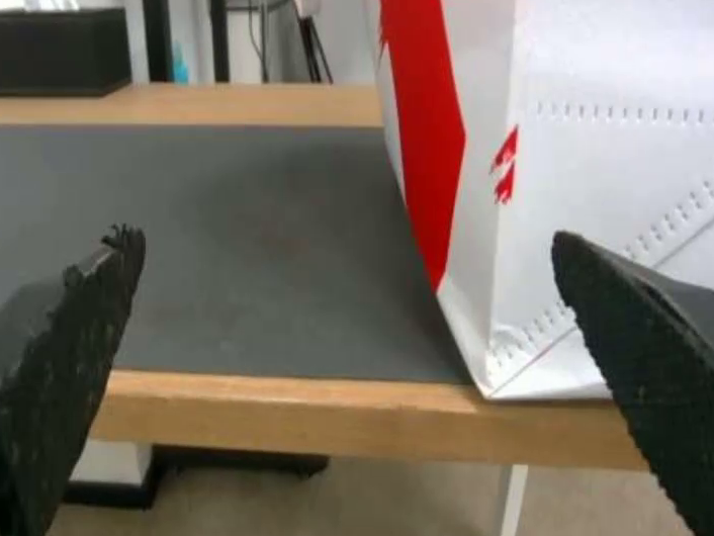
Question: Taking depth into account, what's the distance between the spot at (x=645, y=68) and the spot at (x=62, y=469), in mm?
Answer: 235mm.

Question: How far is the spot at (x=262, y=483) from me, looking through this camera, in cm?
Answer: 123.3cm.

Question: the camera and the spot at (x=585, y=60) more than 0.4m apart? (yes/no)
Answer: No.

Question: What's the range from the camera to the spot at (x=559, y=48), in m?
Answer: 0.216m.

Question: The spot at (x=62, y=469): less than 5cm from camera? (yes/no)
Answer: No.

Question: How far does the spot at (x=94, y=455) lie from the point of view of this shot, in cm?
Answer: 112.4cm.

